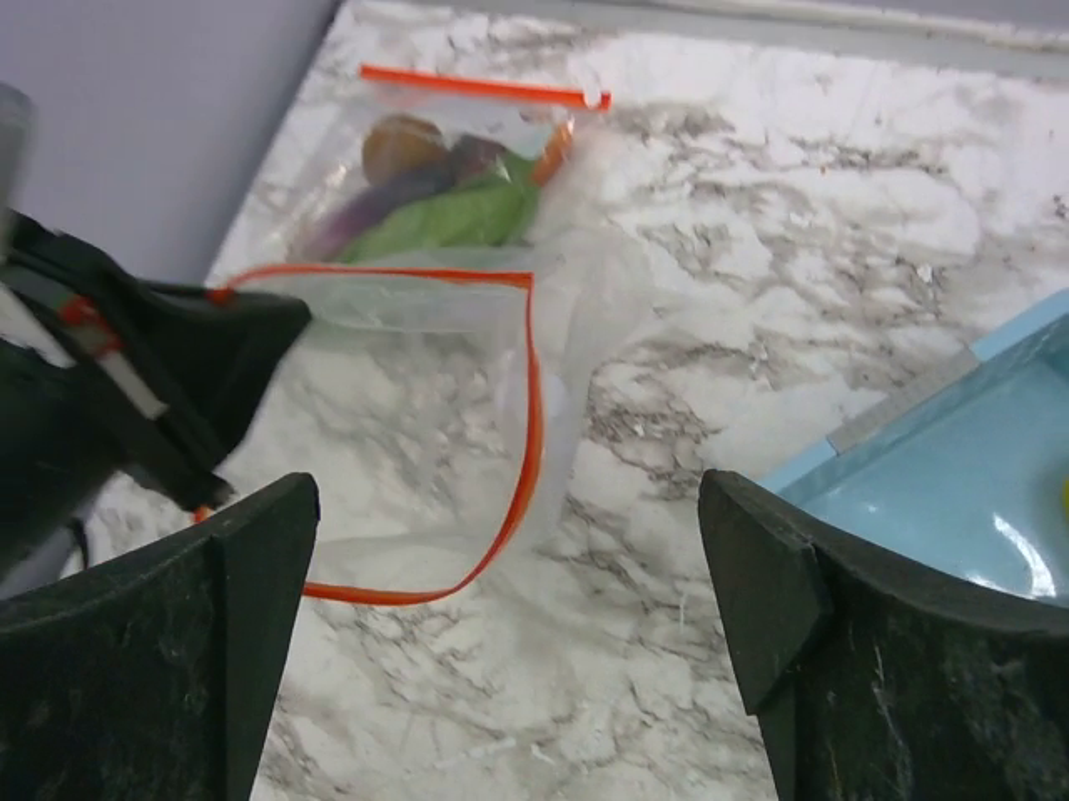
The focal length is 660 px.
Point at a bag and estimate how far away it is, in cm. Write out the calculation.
Position in the image: (440, 371)
Edges: (424, 252), (461, 588)
Size in the image = √((461 − 424)² + (588 − 252)²) = 338 px
Physical size ≈ 24.0 cm
Distance from the camera = focal length × physical size ÷ size in the image = 660 × 24.0 ÷ 338 = 46.9 cm
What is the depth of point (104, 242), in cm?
58.4
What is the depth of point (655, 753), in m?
0.401
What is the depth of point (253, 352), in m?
0.264
